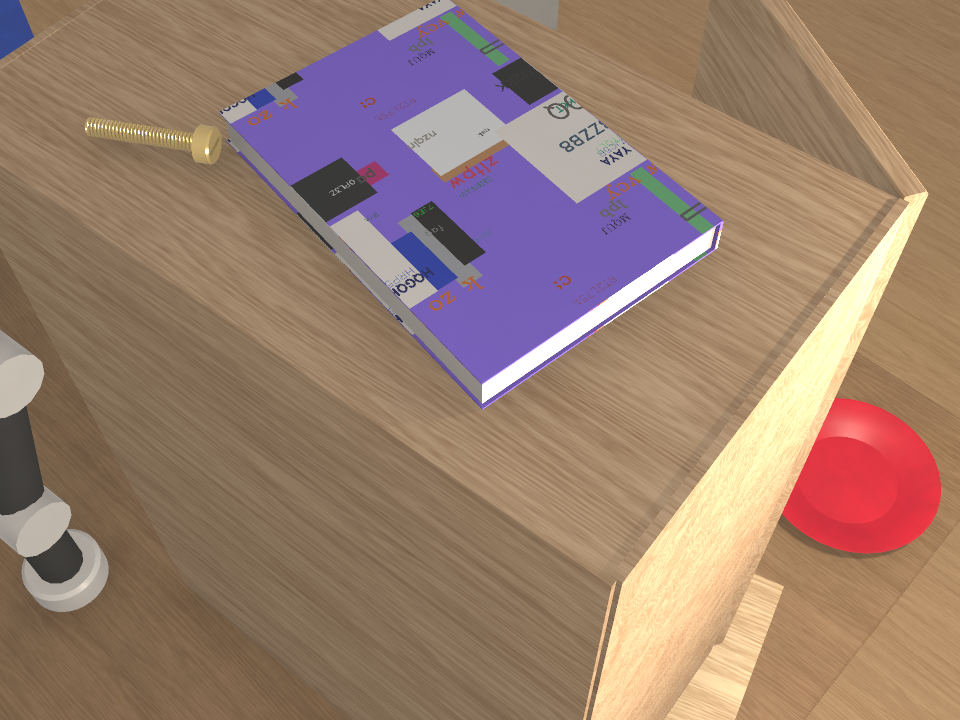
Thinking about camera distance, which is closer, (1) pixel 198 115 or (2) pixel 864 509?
(1) pixel 198 115

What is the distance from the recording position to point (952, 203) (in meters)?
2.220

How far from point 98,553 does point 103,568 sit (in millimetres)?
16

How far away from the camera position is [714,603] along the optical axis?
831mm

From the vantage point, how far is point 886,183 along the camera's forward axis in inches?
22.52

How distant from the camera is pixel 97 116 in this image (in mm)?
599

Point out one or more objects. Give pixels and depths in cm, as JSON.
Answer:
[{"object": "book", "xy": [470, 194], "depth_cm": 53.7}, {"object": "plate", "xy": [865, 482], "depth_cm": 116.2}]

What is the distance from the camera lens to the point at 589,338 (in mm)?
514

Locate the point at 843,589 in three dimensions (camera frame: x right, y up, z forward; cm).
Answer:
(35.2, -22.2, 110.1)

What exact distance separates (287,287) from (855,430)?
32.56 inches

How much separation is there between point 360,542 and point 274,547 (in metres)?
0.157

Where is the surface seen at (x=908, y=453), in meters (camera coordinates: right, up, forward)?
(0.442, -0.096, 1.172)

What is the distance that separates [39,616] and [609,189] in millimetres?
806

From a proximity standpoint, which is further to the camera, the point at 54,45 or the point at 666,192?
the point at 54,45

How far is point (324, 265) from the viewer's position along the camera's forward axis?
0.540 m

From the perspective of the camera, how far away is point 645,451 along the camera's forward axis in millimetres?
480

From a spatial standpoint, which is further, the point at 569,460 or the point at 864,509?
the point at 864,509

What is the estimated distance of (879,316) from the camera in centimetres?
206.5
